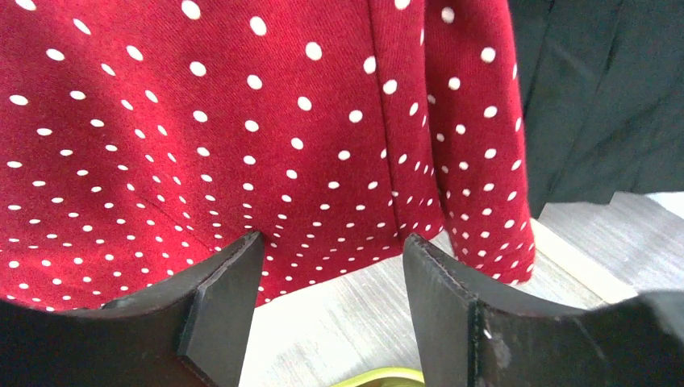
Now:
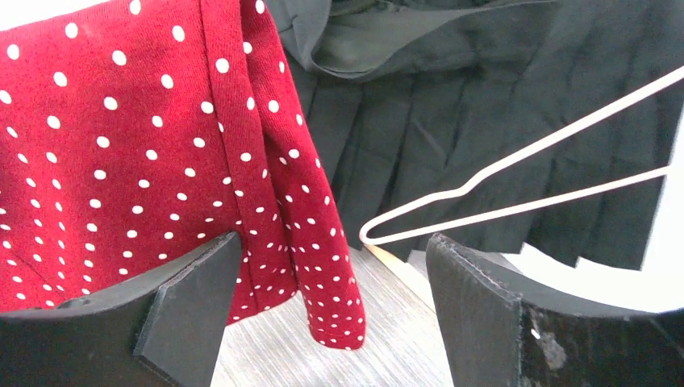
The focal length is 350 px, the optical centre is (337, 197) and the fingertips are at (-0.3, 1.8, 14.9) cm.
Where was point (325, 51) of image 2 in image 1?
out of view
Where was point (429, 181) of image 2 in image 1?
[573, 116]
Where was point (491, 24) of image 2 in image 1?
out of view
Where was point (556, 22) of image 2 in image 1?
out of view
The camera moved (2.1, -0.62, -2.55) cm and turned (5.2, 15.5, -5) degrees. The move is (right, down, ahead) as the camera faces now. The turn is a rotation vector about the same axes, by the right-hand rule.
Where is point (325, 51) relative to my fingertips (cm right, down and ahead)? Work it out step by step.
In image 1: out of view, so can't triangulate
Depth by eye ≈ 25.5 cm
Right of the camera ≈ -0.9 cm
Down from the camera ≈ -10.8 cm
From the fingertips = (right, down, depth) − fingertips = (-0.9, -10.8, 25.5) − (-0.3, 1.8, 14.9) = (-0.6, -12.6, 10.6) cm
Between the fingers? no
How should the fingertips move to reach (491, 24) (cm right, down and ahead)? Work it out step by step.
In image 1: out of view, so can't triangulate
Depth by eye ≈ 23.0 cm
Right of the camera ≈ 10.2 cm
Down from the camera ≈ -11.5 cm
From the fingertips = (right, down, depth) − fingertips = (10.2, -11.5, 23.0) − (-0.3, 1.8, 14.9) = (10.5, -13.3, 8.1) cm
Between the fingers? no
